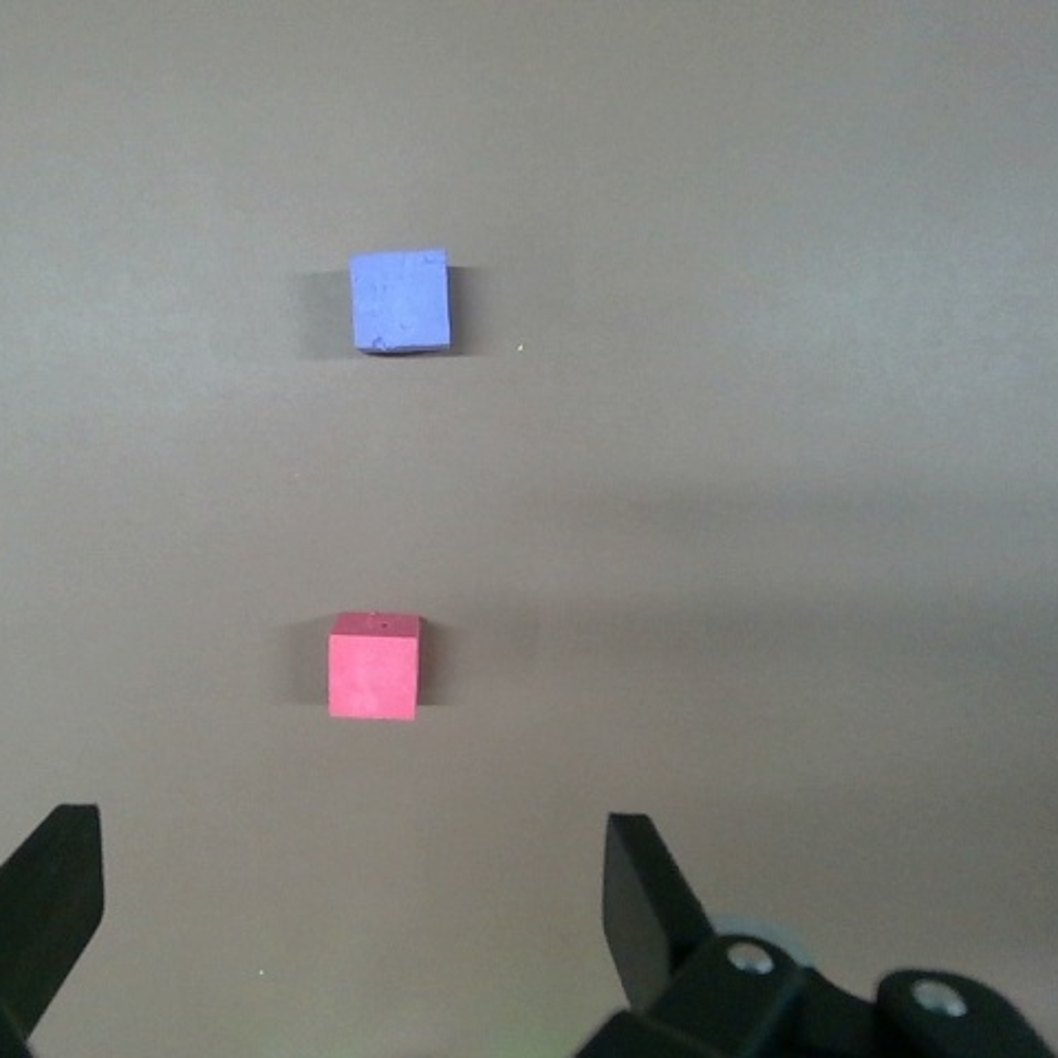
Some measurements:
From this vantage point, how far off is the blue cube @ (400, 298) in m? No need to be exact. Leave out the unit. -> 0.54
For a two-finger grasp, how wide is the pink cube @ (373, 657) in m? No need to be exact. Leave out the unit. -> 0.06
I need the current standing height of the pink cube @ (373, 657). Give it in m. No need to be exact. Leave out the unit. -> 0.06
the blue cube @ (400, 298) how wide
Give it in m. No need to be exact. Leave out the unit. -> 0.06
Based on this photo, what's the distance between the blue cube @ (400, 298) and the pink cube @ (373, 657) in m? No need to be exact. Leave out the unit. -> 0.24
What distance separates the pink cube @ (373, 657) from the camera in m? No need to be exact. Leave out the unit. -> 0.58
